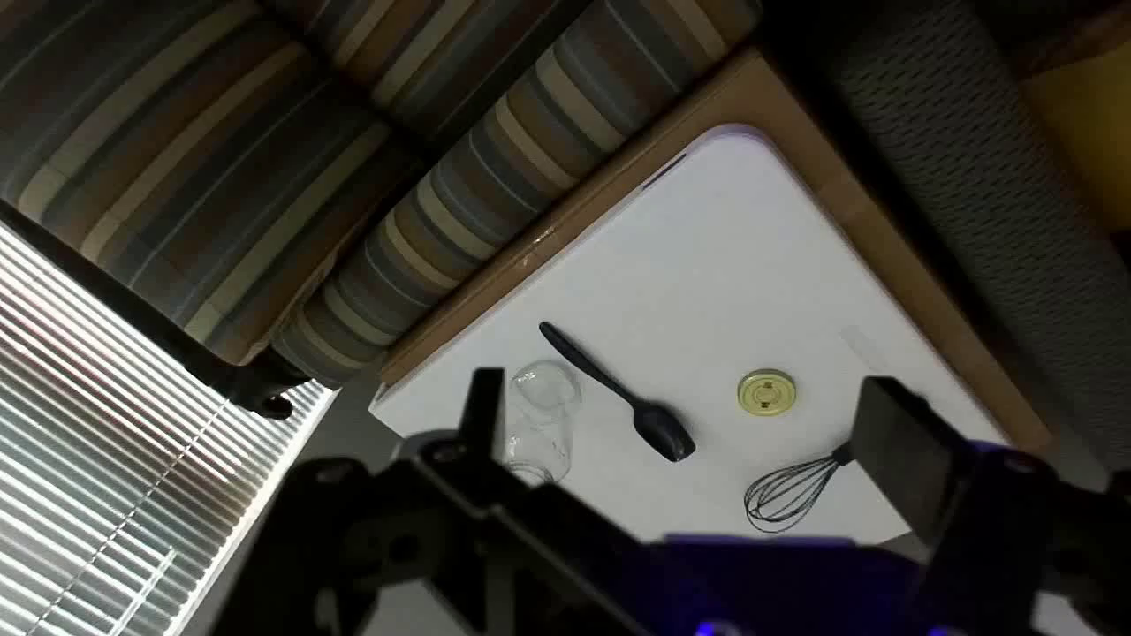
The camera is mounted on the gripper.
Question: Should the camera pan left to bring the gold metal lid to the centre of the shot?
Answer: no

Question: Of the two sideways gaps around the gold metal lid, is the gap to the left border the smaller one?
Answer: no

